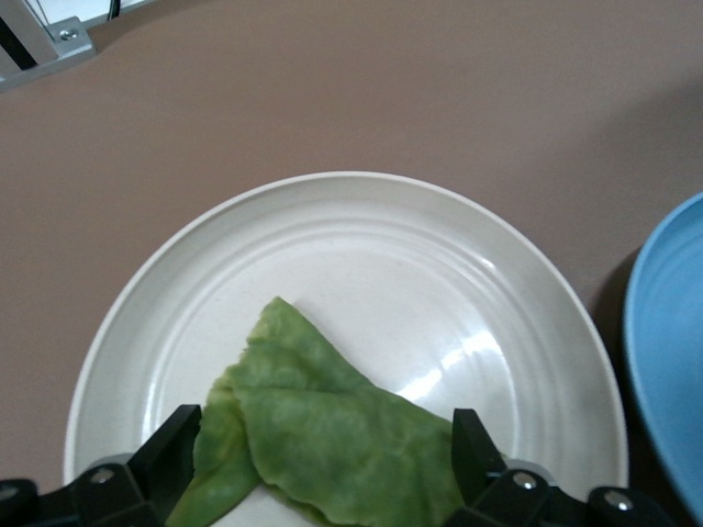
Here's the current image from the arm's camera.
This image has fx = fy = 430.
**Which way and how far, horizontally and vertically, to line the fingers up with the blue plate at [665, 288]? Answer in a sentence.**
The in-plane displacement between the gripper axis and the blue plate at [665, 288] amounts to 14.4 centimeters to the right and 5.2 centimeters up.

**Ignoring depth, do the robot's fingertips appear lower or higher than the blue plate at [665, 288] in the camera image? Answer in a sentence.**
The robot's fingertips are lower in the camera image.

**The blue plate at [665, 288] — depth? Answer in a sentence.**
Relative to the camera, the blue plate at [665, 288] sits at a depth of 18.2 centimeters.

